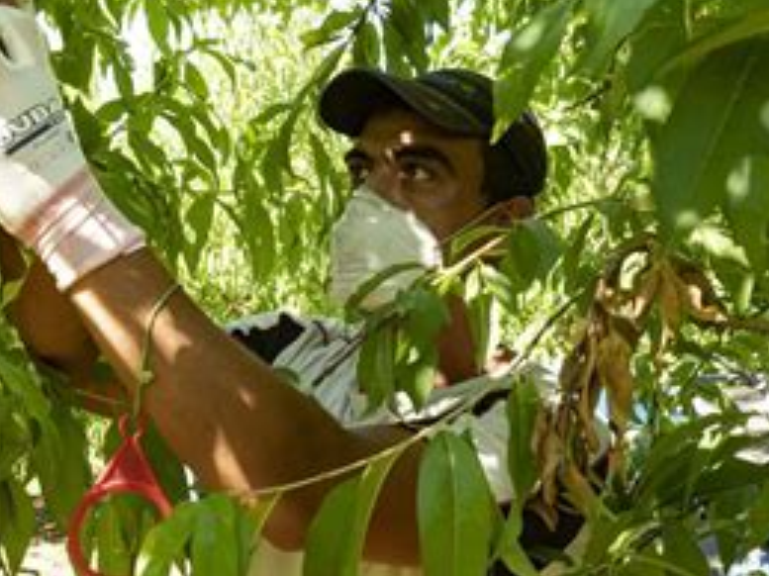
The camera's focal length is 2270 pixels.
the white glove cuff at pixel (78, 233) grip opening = 0.08 m
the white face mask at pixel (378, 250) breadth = 0.10 m
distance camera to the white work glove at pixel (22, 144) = 1.63 m
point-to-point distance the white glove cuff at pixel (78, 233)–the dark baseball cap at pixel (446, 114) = 0.55 m
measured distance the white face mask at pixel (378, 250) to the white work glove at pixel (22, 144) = 0.54 m
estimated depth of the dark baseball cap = 2.07 m
